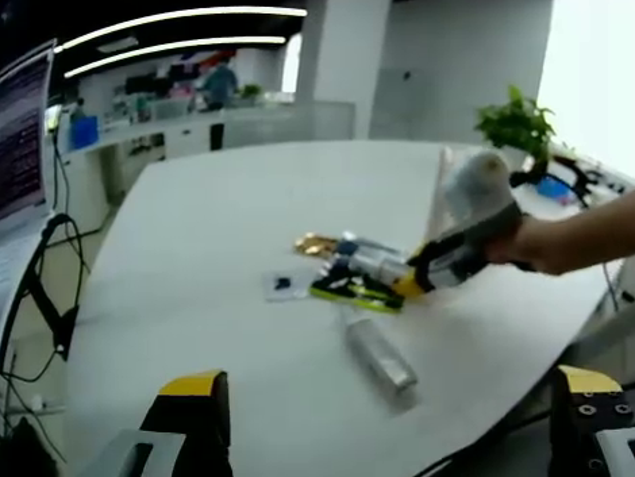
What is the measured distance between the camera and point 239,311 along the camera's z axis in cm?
33.0

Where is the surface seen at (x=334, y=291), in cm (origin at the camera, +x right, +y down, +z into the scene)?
(2.1, 6.6, 35.9)

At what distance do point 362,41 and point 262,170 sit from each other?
2422mm

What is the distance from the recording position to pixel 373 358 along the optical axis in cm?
24.2

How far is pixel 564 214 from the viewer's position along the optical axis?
64.4 centimetres

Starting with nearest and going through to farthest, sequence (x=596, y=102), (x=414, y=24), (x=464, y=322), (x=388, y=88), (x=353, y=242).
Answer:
(x=464, y=322)
(x=353, y=242)
(x=596, y=102)
(x=414, y=24)
(x=388, y=88)

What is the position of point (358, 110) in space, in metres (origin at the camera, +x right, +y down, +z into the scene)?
(0.382, -1.363, 2.813)

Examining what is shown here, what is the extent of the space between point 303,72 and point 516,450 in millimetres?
3178

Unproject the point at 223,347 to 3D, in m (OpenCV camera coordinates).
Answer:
(-0.105, 0.113, 0.281)

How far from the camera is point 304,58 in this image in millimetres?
2593

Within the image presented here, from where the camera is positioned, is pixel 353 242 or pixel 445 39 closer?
pixel 353 242

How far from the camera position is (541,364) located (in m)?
0.23

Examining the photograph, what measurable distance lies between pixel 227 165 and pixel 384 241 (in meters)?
0.63

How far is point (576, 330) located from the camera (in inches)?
10.27

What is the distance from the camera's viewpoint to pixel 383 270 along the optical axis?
1.165 feet

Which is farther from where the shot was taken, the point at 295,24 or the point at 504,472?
the point at 295,24

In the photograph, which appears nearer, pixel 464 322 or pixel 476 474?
pixel 476 474

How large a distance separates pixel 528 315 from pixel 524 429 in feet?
0.60

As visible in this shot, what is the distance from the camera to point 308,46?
2483mm

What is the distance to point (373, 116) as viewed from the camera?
3563 mm

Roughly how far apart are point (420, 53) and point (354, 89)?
98.4 centimetres

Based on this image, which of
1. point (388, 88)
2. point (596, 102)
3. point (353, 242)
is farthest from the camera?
point (388, 88)

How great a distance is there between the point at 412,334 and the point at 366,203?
0.37 metres
